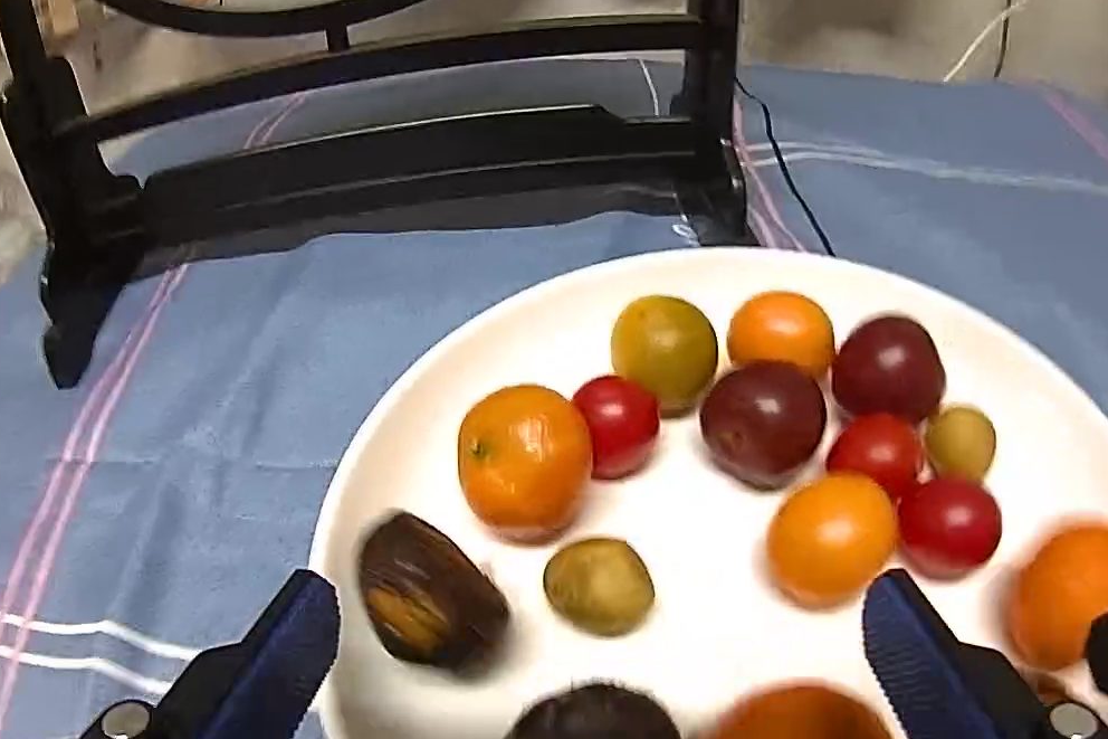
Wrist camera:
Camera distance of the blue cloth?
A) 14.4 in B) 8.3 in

B

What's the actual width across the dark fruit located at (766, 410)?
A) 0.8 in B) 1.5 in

B

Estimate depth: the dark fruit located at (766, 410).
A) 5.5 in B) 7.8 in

B

